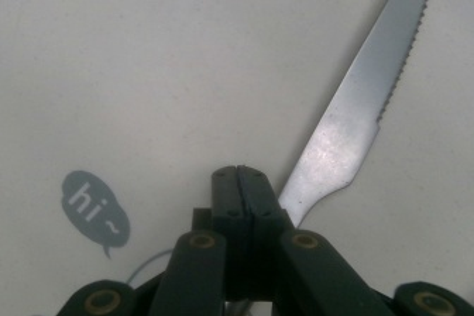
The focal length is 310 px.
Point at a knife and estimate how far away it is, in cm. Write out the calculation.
Location: (336, 150)
Opposite edges: (333, 98), (378, 123)
Span in pixels = sqrt((378 - 333)^2 + (123 - 98)^2) = 51 px
Actual span: about 1.9 cm
Depth = focal length * actual span / span in pixels = 310 * 1.9 / 51 = 11.5 cm
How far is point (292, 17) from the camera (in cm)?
11.4
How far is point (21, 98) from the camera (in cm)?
11.3
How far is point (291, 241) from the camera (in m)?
0.069
